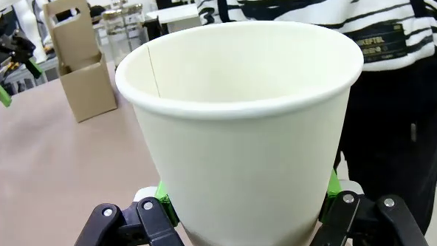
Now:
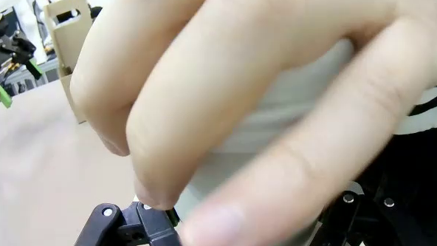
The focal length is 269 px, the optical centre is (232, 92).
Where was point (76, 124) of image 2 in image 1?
[76, 123]
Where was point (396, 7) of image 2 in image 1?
moved
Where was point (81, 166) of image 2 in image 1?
[81, 164]
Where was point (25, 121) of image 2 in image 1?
[25, 120]
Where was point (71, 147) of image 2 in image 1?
[71, 145]
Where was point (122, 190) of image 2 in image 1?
[122, 188]
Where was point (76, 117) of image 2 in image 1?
[75, 116]
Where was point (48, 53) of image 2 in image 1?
[47, 52]
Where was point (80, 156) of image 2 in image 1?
[80, 155]
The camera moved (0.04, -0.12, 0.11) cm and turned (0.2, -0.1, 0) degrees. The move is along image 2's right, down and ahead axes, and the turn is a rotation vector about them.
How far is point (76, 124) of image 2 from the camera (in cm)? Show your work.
In image 1: (76, 123)
Lens distortion: too large to triangulate
Estimated depth ~ 43.3 cm
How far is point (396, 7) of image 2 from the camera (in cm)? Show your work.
In image 1: it moved, so can't triangulate
Estimated depth ~ 6.3 cm
